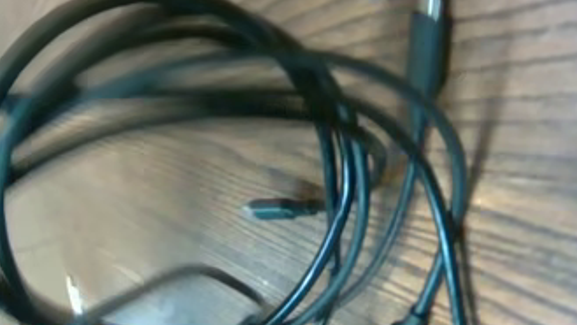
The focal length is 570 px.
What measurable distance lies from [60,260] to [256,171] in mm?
795

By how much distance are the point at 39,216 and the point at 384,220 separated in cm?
86.8

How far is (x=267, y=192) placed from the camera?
11.11 inches

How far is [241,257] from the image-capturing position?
331 mm

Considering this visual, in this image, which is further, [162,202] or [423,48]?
[162,202]

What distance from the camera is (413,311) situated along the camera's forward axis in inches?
8.33

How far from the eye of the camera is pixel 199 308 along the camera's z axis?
0.42m

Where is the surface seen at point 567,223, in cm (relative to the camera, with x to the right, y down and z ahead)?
(7.3, 1.6, 15.3)

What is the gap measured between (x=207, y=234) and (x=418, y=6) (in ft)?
0.75

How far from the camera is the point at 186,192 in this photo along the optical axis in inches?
14.76

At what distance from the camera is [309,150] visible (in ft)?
0.80

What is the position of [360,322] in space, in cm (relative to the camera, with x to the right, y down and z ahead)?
(3.1, 6.9, 24.6)

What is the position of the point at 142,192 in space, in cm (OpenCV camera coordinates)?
(-11.9, 2.4, 45.5)

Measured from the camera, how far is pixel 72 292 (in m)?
0.94

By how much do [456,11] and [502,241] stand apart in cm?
6.8

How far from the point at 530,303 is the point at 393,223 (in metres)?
0.06

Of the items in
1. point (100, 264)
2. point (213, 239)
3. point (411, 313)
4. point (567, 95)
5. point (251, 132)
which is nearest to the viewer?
point (567, 95)

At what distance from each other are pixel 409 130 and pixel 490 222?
0.04 m

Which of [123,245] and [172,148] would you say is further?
[123,245]

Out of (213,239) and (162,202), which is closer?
(213,239)

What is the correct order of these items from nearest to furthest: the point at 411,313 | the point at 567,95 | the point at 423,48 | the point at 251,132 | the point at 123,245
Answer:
1. the point at 567,95
2. the point at 423,48
3. the point at 411,313
4. the point at 251,132
5. the point at 123,245

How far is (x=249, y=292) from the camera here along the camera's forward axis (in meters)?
0.34

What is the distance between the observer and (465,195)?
0.18 meters
